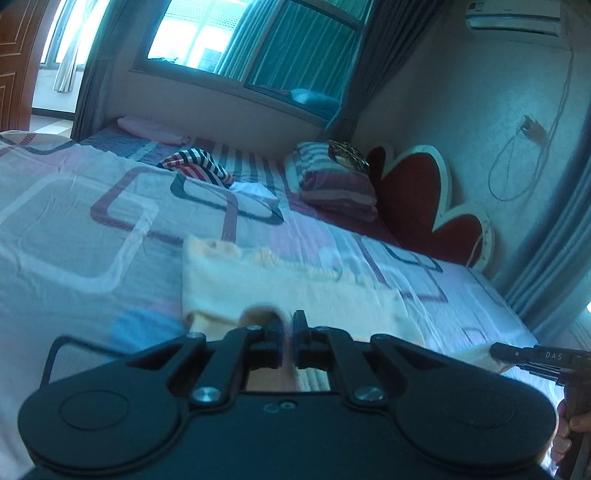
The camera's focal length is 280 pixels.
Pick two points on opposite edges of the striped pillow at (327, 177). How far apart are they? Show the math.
Physical span: about 51.4 cm
Opposite edges: (295, 167), (374, 191)
Span in pixels = sqrt((374 - 295)^2 + (191 - 167)^2) = 83 px
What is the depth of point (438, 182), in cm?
135.7
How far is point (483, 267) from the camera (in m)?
1.00
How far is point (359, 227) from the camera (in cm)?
154.4
